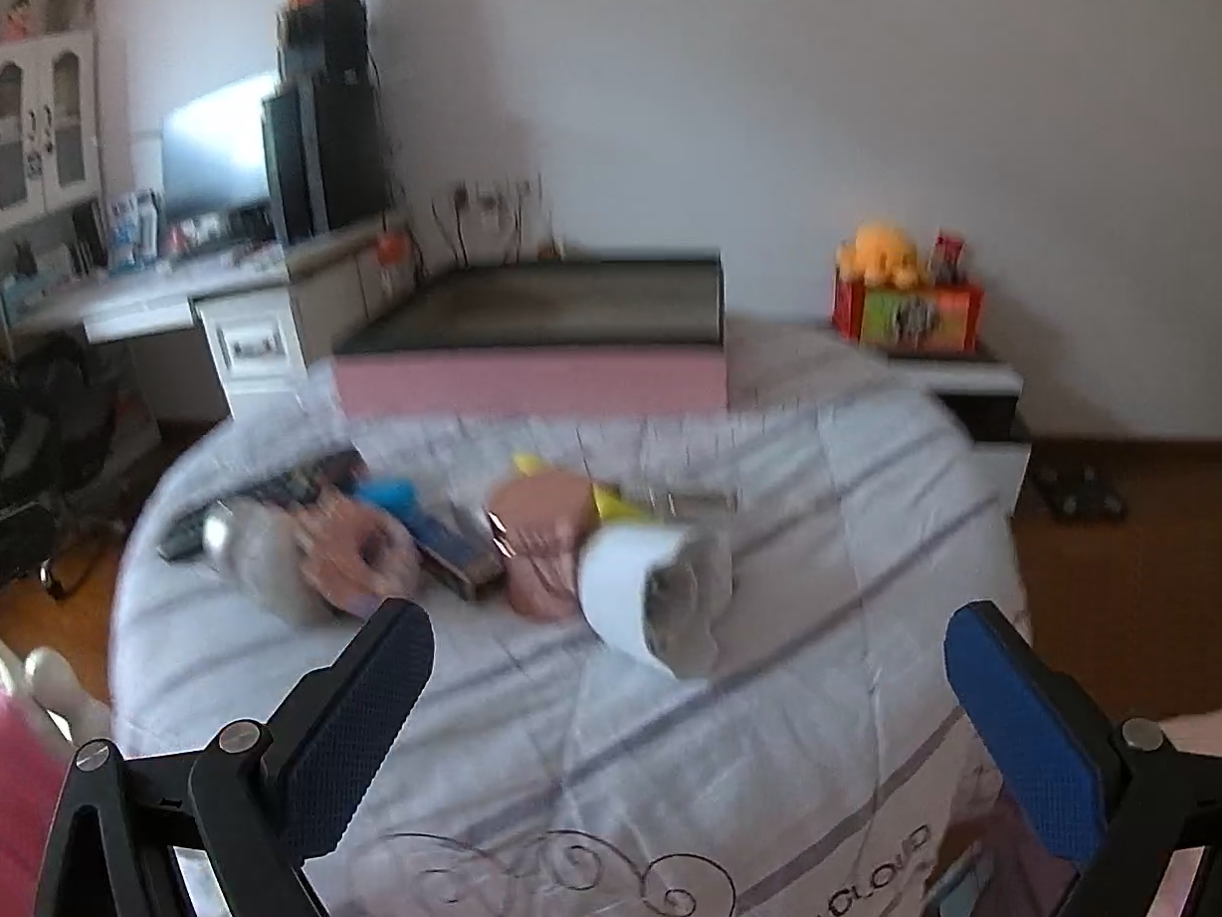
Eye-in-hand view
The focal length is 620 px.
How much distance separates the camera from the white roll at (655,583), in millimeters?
212
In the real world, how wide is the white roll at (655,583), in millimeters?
58
